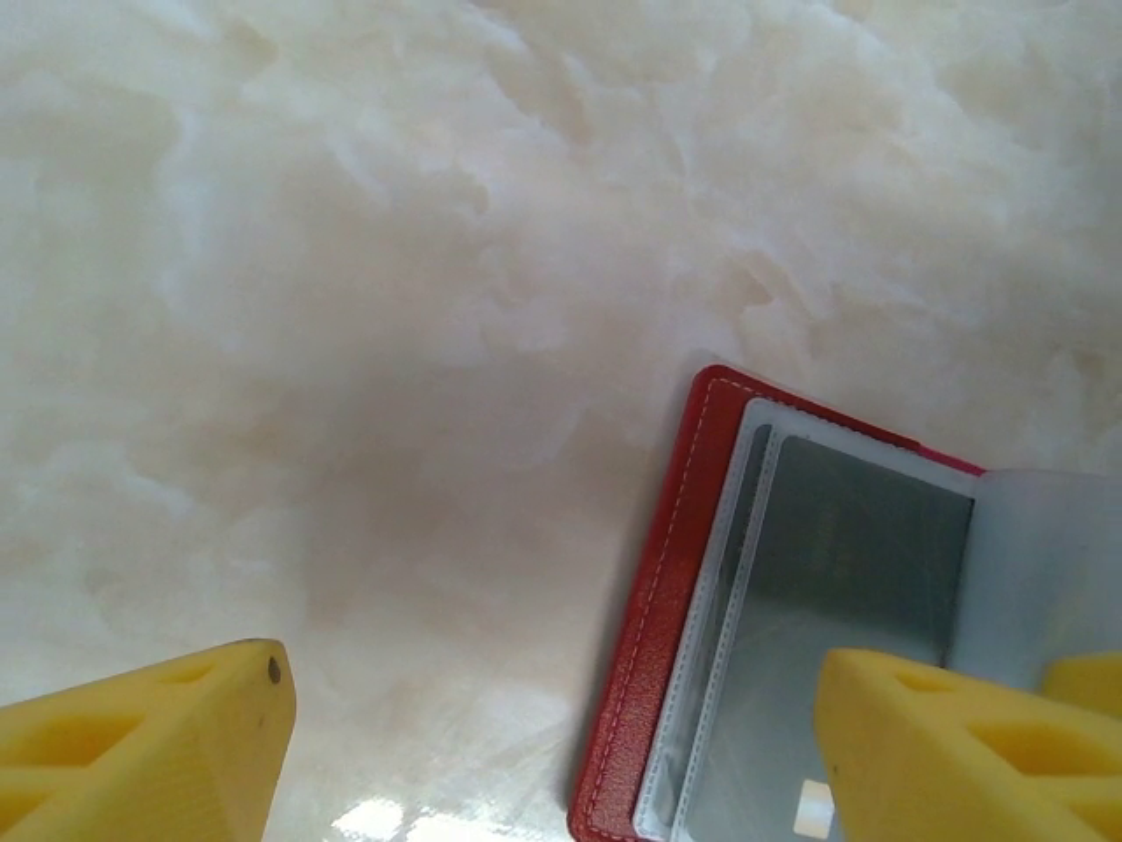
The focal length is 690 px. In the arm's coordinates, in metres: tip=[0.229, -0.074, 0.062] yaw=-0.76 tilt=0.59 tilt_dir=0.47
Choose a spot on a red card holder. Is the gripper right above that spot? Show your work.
Red card holder: pixel (605, 797)
Spot straight below the gripper: (499, 614)
Gap right in the image ≈ 0.022 m
Gap up in the image ≈ -0.038 m
Image right, in the arm's axes = (cos(yaw), sin(yaw)) = (cos(-0.76), sin(-0.76)) = (0.725, -0.689)
Image up, in the arm's axes = (-sin(yaw), cos(yaw)) = (0.689, 0.725)
Move = gap right × image right + gap up × image up = 0.022 × (0.725, -0.689) + (-0.038) × (0.689, 0.725) = (-0.010, -0.043) m
Target = tip + move = (0.229, -0.074) + (-0.010, -0.043) = (0.219, -0.117) m
Distance to move = √((-0.010)² + (-0.043)²) = 0.044 m
Lined up (within 0.02 m)? 0.044 ≥ 0.02, so no
